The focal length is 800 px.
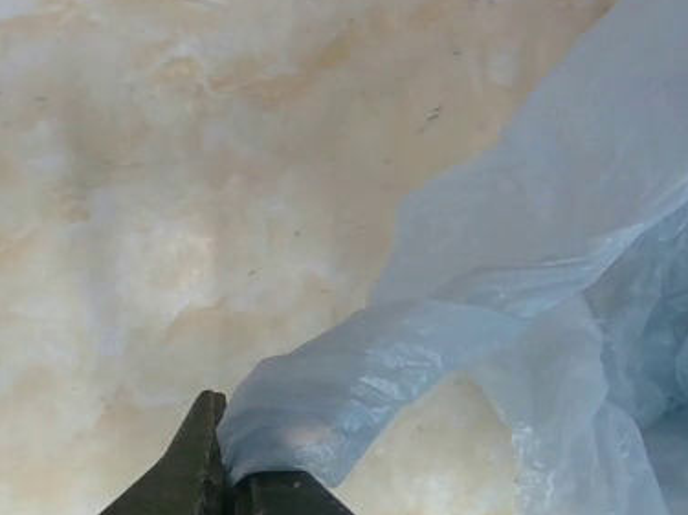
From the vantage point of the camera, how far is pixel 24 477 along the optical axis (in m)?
0.211

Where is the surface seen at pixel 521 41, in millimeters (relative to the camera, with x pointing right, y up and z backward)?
(56, 69, -270)

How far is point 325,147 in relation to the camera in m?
0.239

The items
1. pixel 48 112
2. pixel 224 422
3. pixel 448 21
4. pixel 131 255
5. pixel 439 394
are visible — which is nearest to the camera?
pixel 224 422

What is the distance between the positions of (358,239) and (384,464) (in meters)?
0.087

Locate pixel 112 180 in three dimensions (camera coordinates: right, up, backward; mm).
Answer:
(-61, 20, -205)

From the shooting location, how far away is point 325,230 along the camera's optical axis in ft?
0.808

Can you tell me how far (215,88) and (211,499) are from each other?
0.470ft

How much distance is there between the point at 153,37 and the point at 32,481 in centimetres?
12.7

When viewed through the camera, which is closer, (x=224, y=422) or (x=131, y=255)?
(x=224, y=422)

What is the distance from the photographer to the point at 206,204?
0.222 meters

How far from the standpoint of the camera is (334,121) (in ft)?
0.783

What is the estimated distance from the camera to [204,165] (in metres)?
0.219

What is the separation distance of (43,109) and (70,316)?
0.055m

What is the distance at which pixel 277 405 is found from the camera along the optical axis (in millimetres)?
131

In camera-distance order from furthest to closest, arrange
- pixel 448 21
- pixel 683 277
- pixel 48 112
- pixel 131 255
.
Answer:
pixel 683 277 → pixel 448 21 → pixel 131 255 → pixel 48 112

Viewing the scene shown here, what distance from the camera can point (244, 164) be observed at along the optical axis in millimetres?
226

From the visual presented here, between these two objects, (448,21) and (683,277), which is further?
(683,277)

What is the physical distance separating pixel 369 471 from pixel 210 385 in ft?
0.256

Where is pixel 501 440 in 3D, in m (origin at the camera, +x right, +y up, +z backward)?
(0.061, -0.072, -0.318)

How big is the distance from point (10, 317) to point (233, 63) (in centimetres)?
9.1

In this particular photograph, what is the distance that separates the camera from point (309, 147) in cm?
23.6

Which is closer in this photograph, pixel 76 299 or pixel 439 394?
pixel 76 299
